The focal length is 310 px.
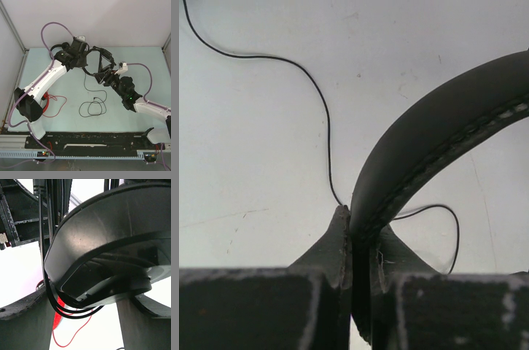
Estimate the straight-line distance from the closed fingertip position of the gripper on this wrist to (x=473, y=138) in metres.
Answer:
0.079

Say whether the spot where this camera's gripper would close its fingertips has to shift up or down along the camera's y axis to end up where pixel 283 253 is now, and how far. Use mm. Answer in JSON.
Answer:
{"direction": "down", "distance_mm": 76}

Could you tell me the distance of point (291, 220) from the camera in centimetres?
37.7

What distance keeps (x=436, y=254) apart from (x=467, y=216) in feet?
0.209

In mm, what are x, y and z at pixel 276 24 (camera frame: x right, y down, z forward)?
(-89, -174, 365)

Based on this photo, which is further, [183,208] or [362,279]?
[183,208]

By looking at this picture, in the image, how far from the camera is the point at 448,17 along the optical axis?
1.265ft

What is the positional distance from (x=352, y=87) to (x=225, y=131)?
15.6 centimetres

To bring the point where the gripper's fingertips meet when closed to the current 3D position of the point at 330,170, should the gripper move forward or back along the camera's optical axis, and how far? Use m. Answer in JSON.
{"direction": "forward", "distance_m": 0.230}

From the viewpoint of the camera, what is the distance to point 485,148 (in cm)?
39.9

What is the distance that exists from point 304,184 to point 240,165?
77mm

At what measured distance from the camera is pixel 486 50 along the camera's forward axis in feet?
1.288

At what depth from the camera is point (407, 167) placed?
85mm

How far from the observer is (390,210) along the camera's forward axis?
90 millimetres

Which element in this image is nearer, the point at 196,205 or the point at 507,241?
the point at 196,205

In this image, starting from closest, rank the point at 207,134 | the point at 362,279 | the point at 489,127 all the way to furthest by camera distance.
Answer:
the point at 489,127, the point at 362,279, the point at 207,134

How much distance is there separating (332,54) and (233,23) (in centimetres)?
11.6

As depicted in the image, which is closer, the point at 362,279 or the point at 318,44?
the point at 362,279

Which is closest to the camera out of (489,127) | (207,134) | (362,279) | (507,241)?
(489,127)

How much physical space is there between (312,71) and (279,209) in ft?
0.552

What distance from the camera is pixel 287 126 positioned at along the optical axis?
0.372 metres

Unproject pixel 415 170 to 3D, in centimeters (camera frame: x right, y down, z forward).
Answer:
(1.7, -0.1, 8.4)

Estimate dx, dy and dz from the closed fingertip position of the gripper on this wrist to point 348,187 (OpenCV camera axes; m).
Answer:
(-0.011, -0.003, 0.233)

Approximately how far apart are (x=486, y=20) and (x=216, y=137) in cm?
36.3

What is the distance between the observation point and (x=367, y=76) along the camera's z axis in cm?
37.9

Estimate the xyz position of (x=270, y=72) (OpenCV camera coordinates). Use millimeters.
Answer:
(-96, -119, 367)

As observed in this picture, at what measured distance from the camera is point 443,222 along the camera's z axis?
39.7 centimetres
